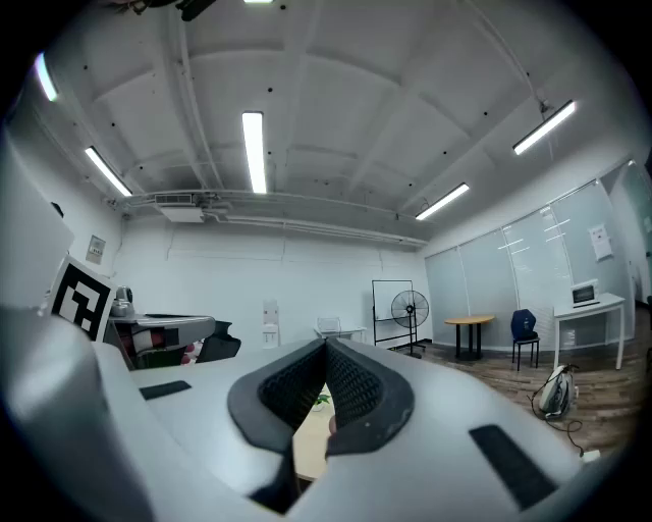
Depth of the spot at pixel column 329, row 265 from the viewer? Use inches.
Looks like 131.2in.

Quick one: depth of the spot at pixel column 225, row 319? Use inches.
Roughly 95.5in from the viewpoint.

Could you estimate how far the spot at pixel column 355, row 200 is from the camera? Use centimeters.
The spot at pixel column 355, row 200 sits about 370.4cm away.

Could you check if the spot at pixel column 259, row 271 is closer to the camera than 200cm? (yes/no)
no

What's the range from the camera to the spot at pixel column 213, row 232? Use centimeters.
Depth: 278.5cm.

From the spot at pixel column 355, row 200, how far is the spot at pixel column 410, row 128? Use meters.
Roughly 2.062m in a straight line.

